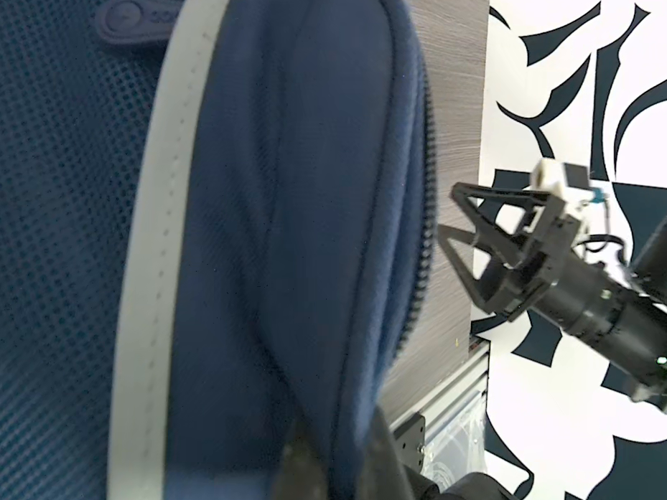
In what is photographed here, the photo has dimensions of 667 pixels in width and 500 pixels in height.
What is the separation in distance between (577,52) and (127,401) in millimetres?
709

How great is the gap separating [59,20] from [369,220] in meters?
0.084

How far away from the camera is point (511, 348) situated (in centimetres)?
77.8

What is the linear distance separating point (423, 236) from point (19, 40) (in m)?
0.098

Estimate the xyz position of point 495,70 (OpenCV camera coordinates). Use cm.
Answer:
(24.8, -25.8, 70.6)

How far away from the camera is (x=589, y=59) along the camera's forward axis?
62.6 cm

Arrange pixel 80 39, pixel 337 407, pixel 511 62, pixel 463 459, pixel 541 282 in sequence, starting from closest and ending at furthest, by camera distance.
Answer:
pixel 337 407, pixel 80 39, pixel 541 282, pixel 511 62, pixel 463 459

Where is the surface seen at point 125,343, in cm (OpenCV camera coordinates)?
(-4.4, 1.8, 10.6)

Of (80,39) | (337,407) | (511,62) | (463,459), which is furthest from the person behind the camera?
(463,459)

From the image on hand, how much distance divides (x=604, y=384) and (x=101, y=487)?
733 mm

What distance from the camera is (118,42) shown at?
96 mm

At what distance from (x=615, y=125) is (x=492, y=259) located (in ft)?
1.208

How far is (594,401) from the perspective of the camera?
2.348ft

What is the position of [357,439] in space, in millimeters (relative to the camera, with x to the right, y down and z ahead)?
(4, 25, 77)

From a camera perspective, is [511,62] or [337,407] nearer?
[337,407]

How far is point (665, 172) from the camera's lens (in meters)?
0.603

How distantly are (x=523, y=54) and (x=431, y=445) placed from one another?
0.523 m

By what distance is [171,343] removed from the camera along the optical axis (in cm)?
10.5

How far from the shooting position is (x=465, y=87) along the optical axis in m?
0.618

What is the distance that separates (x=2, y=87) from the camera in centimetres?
10.2

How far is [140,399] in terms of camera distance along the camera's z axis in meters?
0.107

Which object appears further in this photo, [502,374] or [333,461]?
[502,374]
